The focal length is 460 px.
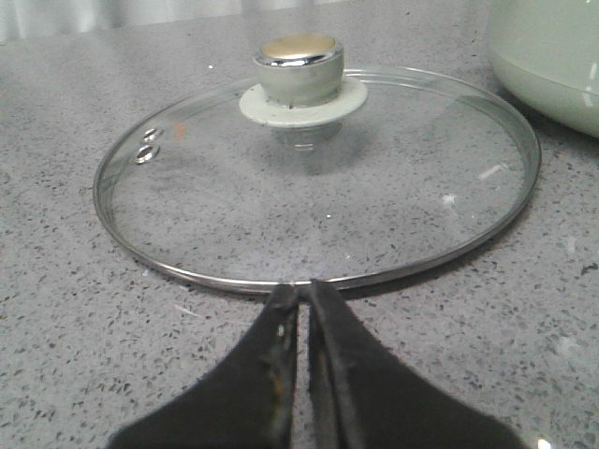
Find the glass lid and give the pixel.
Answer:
(318, 178)

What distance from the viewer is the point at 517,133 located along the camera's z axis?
0.881ft

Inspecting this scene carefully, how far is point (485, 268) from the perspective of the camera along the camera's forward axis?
0.184 meters

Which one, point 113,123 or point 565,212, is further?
point 113,123

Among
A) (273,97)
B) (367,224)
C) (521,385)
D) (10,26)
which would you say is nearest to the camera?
(521,385)

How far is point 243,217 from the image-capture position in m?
0.230

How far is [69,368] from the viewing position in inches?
6.52

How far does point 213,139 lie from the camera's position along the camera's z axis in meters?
0.306

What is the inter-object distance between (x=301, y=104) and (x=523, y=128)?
0.133 m

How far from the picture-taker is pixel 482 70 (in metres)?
0.355

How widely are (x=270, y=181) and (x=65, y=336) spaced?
124 millimetres

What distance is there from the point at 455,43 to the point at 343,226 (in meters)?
0.281

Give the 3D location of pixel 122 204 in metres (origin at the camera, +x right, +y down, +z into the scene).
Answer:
(-0.096, -0.001, 0.251)

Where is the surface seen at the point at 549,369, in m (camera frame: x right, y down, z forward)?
(0.078, 0.051, 0.146)

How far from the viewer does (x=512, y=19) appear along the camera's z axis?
0.826ft

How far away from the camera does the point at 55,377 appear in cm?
16.3

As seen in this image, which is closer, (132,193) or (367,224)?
(367,224)

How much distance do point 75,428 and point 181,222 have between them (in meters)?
0.106
